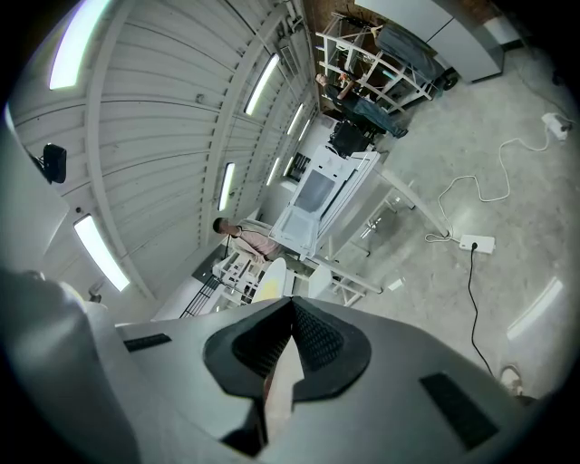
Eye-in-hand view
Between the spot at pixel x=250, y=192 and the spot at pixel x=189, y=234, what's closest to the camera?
The spot at pixel x=189, y=234 is closer to the camera.
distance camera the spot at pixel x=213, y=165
That's 2.26 metres.
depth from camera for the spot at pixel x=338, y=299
Its depth is about 1.51 metres.
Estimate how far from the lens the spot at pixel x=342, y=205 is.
Estimated at 0.69 metres.
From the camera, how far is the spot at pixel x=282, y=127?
3.74 metres or so.
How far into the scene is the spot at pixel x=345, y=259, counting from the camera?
Maybe 1.81 metres.
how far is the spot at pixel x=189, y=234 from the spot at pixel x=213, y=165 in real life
Estimated: 1.65 metres.
